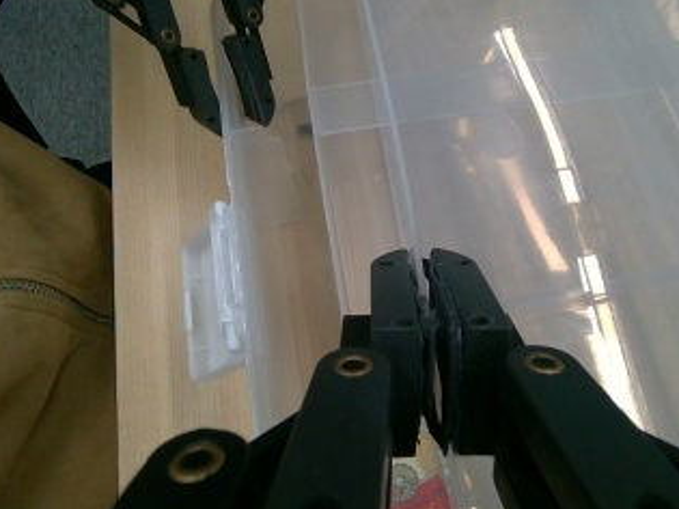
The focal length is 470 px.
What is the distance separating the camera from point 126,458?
25.9 cm

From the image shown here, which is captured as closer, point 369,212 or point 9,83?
point 369,212

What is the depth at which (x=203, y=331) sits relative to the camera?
0.710 ft

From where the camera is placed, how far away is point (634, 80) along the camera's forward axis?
0.25 m

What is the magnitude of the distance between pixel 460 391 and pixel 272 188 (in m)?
0.25

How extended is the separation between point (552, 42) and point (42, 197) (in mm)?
312

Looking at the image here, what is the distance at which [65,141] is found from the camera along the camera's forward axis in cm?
108.0

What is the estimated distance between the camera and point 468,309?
0.262 ft

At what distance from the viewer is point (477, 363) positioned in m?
0.07

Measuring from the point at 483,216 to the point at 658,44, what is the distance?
0.15 metres

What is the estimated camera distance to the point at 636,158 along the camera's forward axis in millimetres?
241

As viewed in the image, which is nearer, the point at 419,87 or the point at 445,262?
the point at 445,262

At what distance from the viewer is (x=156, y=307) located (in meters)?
0.29

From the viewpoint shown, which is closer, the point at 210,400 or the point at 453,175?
the point at 453,175

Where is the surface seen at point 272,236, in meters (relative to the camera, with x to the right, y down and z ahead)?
(-0.041, -0.011, 0.299)

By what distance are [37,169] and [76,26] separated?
3.612 feet

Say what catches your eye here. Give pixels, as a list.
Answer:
- inner divider [382, 158]

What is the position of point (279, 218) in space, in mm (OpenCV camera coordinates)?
(-37, -23, 302)
